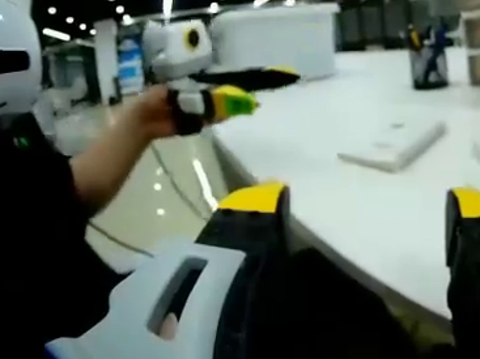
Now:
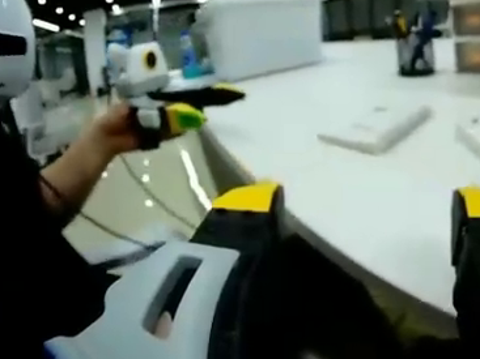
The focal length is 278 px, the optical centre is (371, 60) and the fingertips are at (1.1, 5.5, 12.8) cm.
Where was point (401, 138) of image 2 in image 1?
[418, 156]
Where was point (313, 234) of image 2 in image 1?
[332, 250]
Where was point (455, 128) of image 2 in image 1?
[471, 145]
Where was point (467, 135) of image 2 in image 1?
out of view
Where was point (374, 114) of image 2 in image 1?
[391, 130]
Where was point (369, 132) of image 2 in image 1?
[387, 150]
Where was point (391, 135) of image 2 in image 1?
[408, 152]
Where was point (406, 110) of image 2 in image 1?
[422, 126]
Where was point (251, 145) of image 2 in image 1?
[271, 162]
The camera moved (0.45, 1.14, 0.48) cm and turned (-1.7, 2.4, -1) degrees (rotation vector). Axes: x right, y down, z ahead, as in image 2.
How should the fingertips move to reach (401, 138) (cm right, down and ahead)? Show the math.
Match in image 1: (418, 156)
Lens distortion: small
With the camera's turn undone = (418, 156) rotated by (1.7, -2.4, 1) degrees = (404, 147)
Disparity in y = 147 - 138 = 9 px, too small to triangulate
Estimated depth ≈ 27.2 cm
Right of the camera ≈ 3.1 cm
Down from the camera ≈ 8.0 cm
From the fingertips = (right, down, depth) - fingertips = (3.1, 8.0, 27.2) - (1.1, 5.5, 12.8) = (2.0, 2.5, 14.4) cm
Between the fingers? no
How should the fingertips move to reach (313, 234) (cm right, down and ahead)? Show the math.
Match in image 1: (332, 250)
Lens distortion: too large to triangulate
Estimated depth ≈ 14.8 cm
Right of the camera ≈ -3.7 cm
Down from the camera ≈ 11.0 cm
From the fingertips = (right, down, depth) - fingertips = (-3.7, 11.0, 14.8) - (1.1, 5.5, 12.8) = (-4.8, 5.5, 2.0) cm
Between the fingers? no
